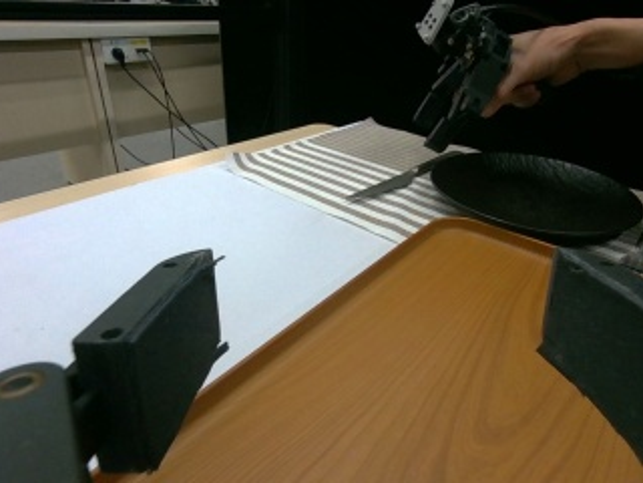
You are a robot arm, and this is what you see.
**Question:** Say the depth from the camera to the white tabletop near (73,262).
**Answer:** 347 mm

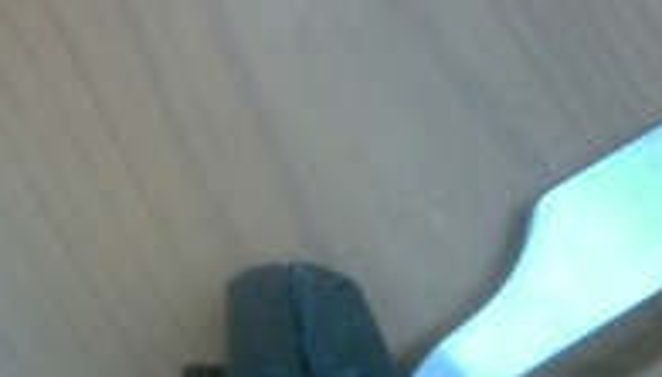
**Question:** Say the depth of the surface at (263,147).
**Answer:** 117 mm

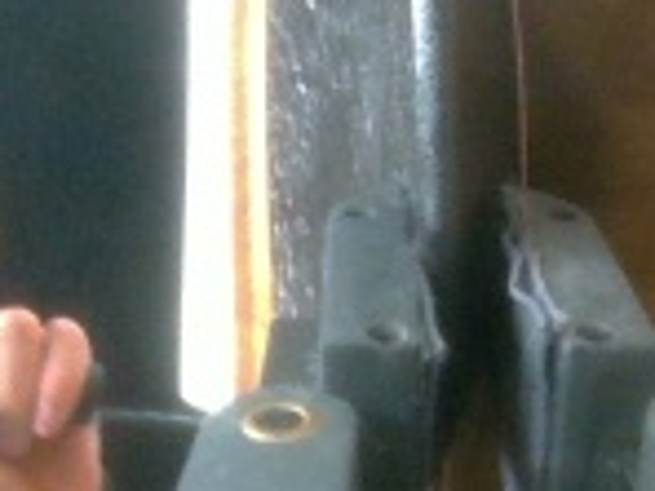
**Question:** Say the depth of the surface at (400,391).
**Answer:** 76 mm

